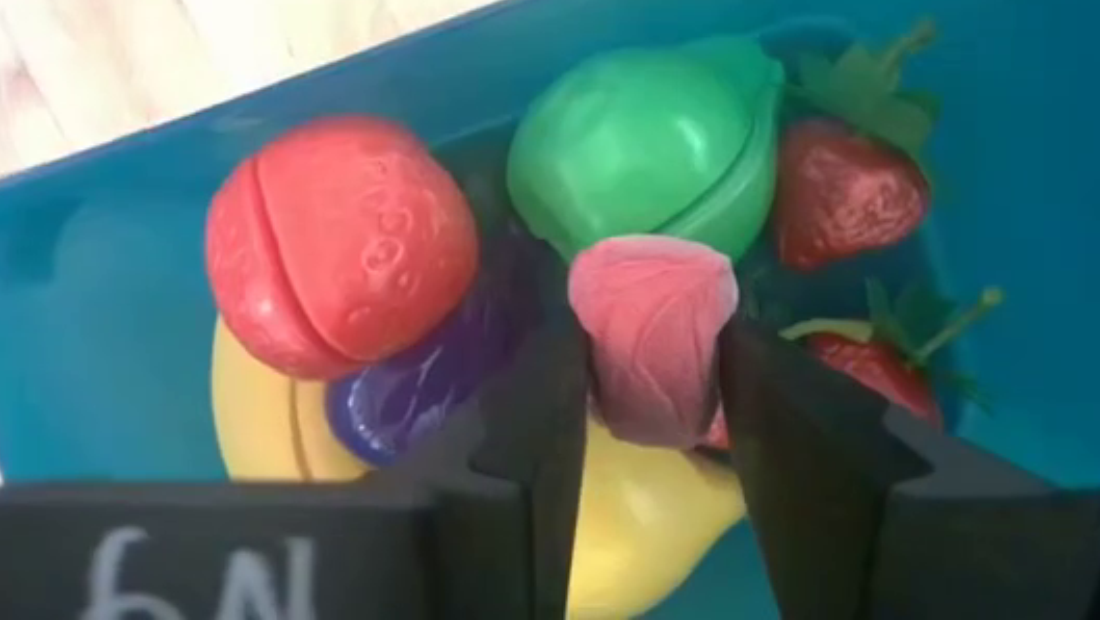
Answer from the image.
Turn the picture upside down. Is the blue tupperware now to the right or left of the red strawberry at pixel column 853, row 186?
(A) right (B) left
A
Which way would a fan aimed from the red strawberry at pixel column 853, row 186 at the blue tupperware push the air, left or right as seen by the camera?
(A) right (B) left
B
